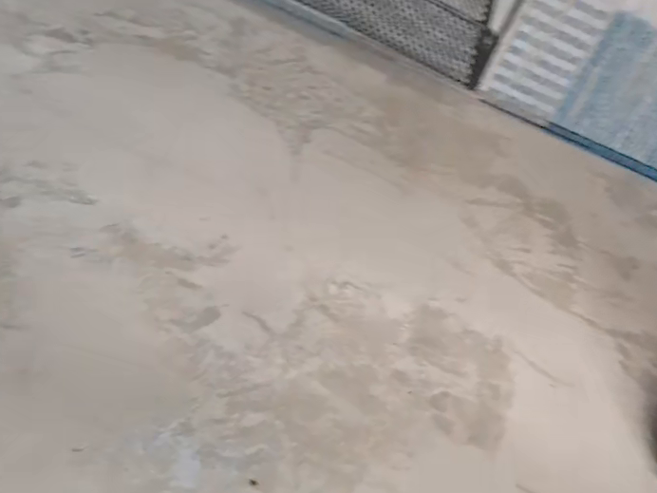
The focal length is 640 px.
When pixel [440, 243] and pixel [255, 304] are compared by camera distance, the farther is pixel [440, 243].
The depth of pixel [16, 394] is 31.9 cm.
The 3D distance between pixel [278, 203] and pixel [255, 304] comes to 7.6 cm.
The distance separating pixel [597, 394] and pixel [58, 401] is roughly 31.1 cm.
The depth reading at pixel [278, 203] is 42.7 cm.
